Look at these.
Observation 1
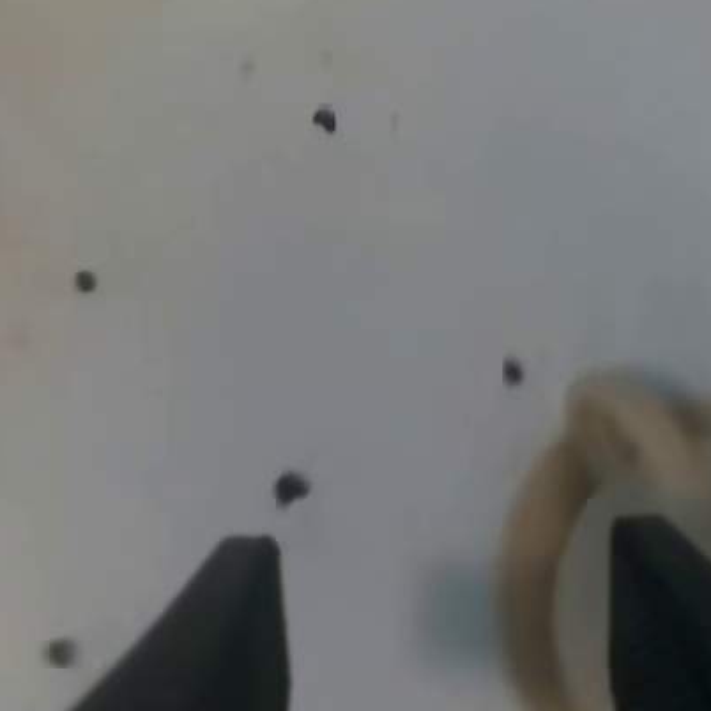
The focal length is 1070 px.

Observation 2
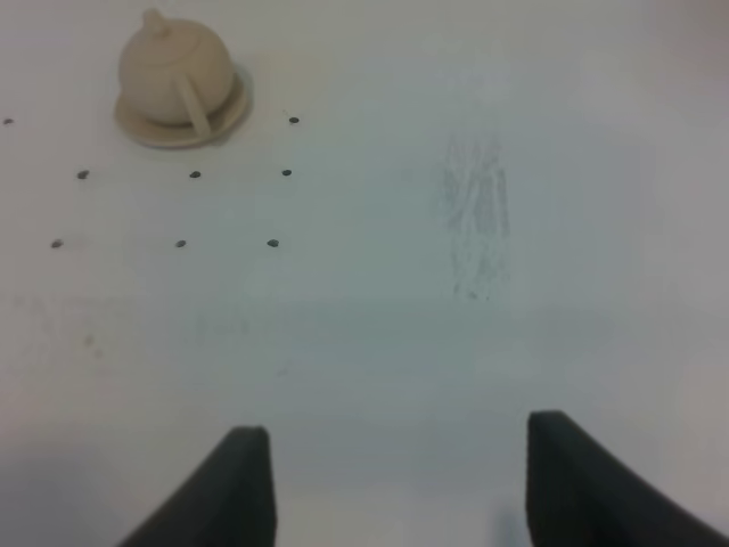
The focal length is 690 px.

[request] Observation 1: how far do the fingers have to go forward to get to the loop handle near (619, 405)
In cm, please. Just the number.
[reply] 17
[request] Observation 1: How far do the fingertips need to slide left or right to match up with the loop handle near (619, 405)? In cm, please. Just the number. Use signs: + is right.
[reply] 7
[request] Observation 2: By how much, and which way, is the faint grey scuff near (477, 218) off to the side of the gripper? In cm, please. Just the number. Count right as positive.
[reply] 9
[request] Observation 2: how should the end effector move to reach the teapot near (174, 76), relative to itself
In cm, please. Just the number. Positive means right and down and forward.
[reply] [-13, -1, 43]
